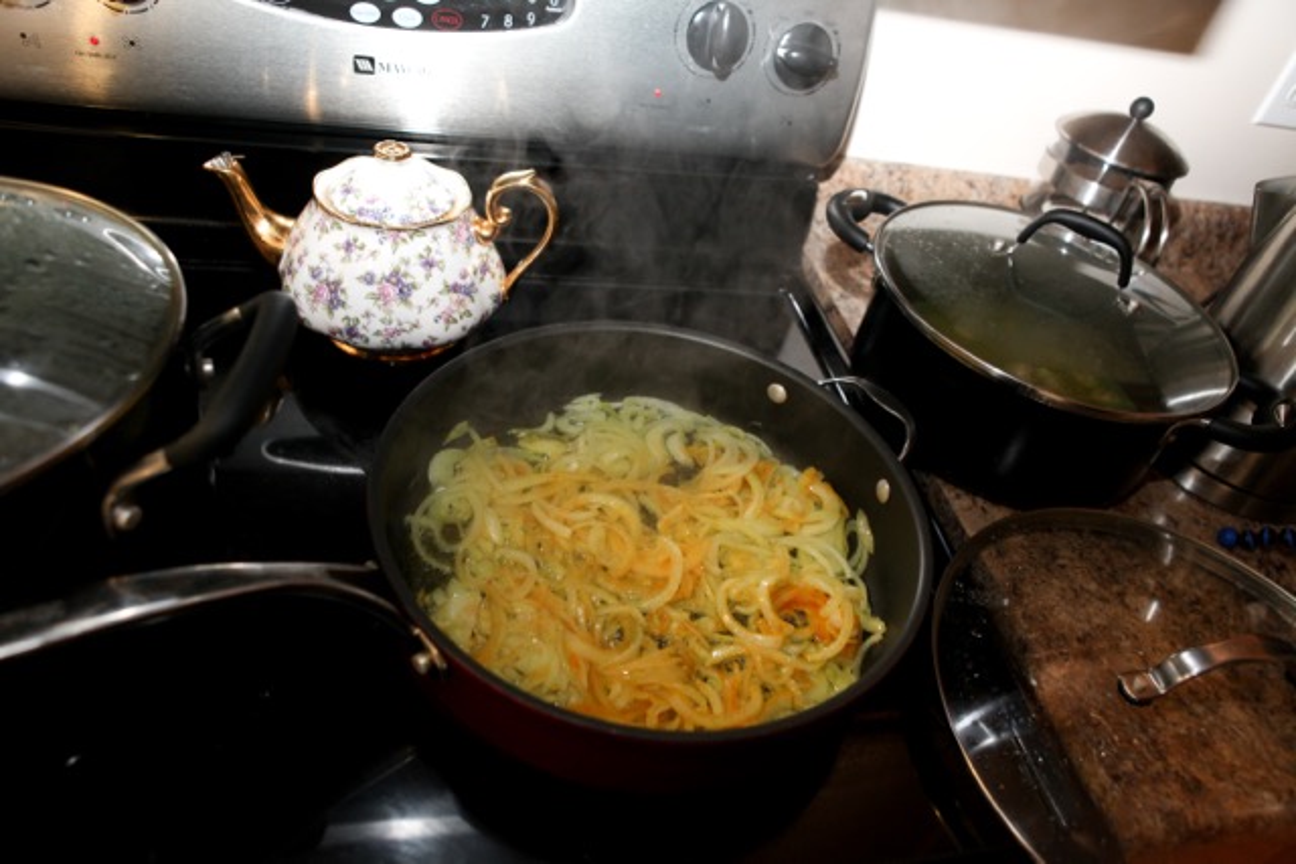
I need to know which is larger in reality, the glass pot lid at (1054,312) or the teapot lid at (391,191). the glass pot lid
Let's figure out how wide the stainless steel pot at (1112,175) is. Measure in cm. approx. 11 centimeters
Guess how far the floral teapot at (389,251) is from the lens. Measure in cm. approx. 69 centimeters
